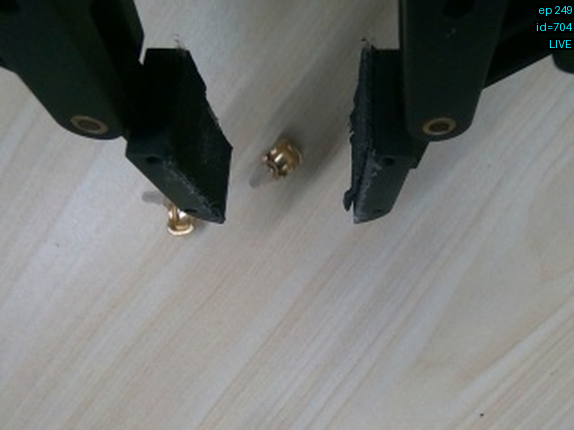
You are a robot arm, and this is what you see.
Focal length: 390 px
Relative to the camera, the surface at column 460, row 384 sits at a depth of 5 inches.
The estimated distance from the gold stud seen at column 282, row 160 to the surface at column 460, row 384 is 4 inches.
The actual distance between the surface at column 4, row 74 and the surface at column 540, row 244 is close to 7 inches.
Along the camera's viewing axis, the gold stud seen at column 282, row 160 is 5 inches out.
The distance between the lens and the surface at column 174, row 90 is 3 inches.
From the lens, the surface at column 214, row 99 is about 5 inches away.
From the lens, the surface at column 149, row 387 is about 6 inches away.
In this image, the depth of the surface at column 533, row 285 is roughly 5 inches.
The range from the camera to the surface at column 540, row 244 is 5 inches.
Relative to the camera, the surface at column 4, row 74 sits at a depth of 5 inches.
